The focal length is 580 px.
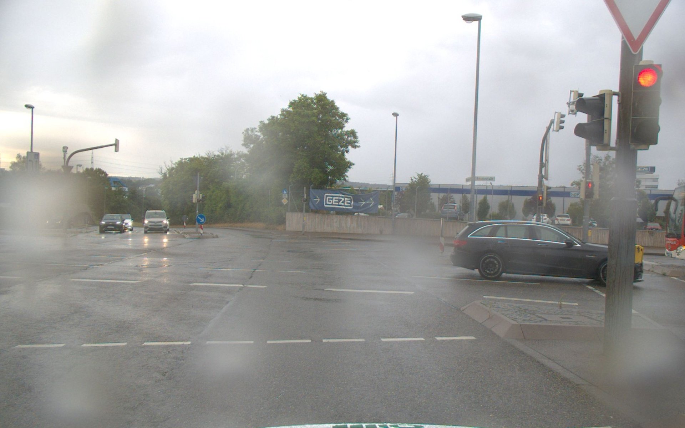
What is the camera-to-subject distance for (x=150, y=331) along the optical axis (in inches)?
295

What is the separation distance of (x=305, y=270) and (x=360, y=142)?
120ft

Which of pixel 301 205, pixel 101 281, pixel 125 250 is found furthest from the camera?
pixel 301 205

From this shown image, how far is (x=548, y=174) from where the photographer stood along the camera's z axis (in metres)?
31.9

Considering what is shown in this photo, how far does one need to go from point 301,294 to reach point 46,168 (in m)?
33.2

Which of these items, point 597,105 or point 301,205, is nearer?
point 597,105

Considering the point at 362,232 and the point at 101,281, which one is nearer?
the point at 101,281

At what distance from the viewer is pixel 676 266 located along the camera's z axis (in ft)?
60.3

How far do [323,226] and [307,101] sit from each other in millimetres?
11640

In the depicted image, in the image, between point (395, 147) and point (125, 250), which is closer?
point (125, 250)

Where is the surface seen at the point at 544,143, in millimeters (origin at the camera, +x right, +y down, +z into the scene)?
(10611, -3434, 31133)

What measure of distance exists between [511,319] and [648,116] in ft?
9.92

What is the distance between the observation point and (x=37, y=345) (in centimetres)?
654

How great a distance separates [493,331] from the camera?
7.55 metres

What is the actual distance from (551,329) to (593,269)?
7.33 metres

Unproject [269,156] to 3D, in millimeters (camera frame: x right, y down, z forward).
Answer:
(-7736, -5105, 56985)

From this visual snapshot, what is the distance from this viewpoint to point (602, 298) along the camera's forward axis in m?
11.5

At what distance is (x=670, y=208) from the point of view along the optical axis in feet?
73.7

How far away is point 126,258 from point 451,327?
14921mm

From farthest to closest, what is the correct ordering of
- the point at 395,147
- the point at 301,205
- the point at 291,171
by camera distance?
the point at 291,171 → the point at 301,205 → the point at 395,147

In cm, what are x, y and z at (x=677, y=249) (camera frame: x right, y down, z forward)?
(1191, 135, 2082)

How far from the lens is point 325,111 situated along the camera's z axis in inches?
1941

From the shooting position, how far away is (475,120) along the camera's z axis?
2001 centimetres
